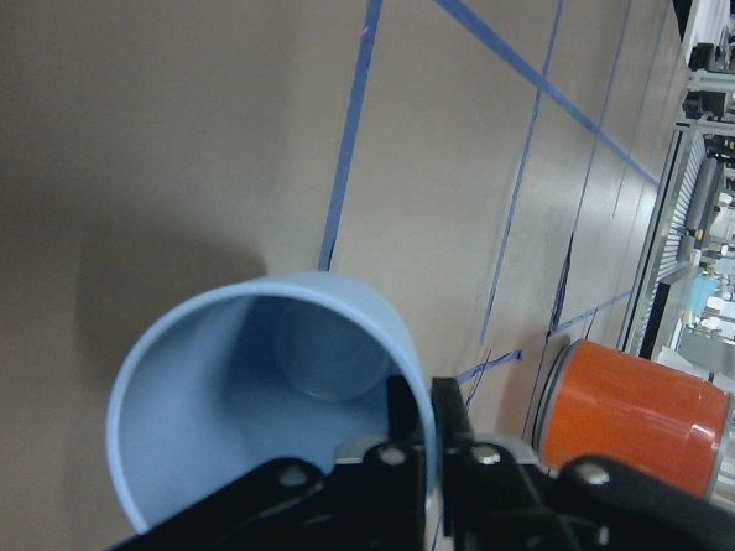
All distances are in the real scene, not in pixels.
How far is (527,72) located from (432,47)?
0.147 meters

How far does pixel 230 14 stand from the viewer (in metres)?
0.186

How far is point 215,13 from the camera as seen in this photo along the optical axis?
182mm

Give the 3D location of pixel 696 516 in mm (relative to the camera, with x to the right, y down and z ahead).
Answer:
(52, 38, 91)

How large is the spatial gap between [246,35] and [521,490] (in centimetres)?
16.5

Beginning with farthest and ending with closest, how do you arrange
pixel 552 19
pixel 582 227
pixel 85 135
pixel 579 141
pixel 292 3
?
pixel 582 227, pixel 579 141, pixel 552 19, pixel 292 3, pixel 85 135

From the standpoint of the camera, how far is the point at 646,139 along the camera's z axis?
0.921 meters

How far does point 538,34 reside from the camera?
413mm

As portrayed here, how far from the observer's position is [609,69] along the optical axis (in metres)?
0.609

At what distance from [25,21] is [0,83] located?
16 mm

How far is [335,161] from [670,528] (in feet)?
0.648

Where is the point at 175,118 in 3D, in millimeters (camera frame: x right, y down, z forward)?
(-60, -49, 180)

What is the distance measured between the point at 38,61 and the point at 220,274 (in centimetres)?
9.2

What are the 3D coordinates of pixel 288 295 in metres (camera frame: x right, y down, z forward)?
(-0.018, 0.005, 0.136)

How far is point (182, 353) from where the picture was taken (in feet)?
0.558

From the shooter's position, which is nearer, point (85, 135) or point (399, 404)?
point (399, 404)

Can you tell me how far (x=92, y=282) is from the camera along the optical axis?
0.565ft

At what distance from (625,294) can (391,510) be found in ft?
4.000

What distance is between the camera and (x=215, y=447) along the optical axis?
182 mm

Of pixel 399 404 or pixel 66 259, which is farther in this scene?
pixel 66 259

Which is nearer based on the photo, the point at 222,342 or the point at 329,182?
the point at 222,342

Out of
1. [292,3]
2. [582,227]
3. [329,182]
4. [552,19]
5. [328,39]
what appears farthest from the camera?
[582,227]

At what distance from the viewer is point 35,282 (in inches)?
6.22
